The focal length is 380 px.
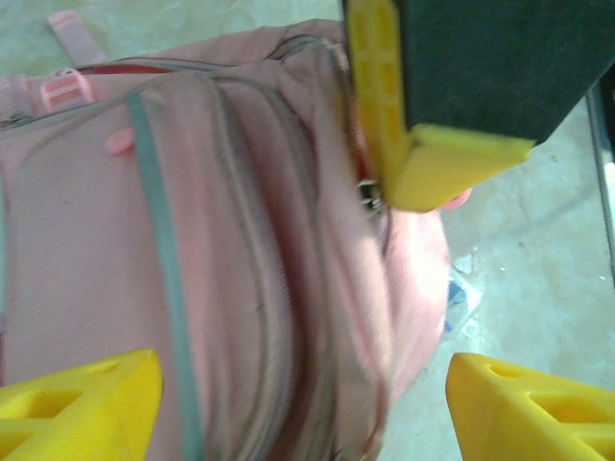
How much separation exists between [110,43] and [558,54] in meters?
0.379

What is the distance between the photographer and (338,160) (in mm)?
116

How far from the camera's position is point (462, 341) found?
243mm

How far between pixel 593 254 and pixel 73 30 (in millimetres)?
478

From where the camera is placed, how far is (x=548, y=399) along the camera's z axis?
7.0 centimetres

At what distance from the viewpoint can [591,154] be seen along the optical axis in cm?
29.6

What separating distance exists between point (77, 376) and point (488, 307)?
0.803 ft

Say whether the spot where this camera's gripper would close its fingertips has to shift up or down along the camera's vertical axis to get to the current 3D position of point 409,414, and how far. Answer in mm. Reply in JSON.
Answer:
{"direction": "down", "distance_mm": 77}

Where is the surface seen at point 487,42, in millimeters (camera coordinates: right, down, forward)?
(38, -39, 77)

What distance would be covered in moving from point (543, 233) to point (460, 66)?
0.787 feet

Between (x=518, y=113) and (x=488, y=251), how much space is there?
20.0 centimetres

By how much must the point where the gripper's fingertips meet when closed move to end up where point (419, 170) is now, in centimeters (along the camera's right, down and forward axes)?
(2.9, -5.1, 0.7)

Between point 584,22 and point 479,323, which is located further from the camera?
point 479,323

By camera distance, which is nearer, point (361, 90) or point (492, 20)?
point (492, 20)

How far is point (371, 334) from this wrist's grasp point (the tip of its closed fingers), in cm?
2.2

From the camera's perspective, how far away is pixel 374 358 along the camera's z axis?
0.105 metres

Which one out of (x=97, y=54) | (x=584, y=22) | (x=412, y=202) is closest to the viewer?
(x=584, y=22)

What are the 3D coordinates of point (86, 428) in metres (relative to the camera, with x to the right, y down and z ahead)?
(-0.037, 0.034, 0.063)

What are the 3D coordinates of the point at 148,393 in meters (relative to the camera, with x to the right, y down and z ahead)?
(-0.036, 0.038, 0.087)

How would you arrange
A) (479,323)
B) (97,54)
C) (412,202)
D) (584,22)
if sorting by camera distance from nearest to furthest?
(584,22), (412,202), (479,323), (97,54)

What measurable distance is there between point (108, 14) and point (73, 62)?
6.3cm

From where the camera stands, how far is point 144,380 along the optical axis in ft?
0.279

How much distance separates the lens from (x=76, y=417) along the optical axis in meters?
0.062

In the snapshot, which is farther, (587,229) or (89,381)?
(587,229)

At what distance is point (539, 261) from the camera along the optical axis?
0.863 feet

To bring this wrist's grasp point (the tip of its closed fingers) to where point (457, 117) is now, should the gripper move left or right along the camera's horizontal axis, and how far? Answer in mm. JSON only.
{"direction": "right", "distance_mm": 34}

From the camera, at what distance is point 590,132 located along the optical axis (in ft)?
0.995
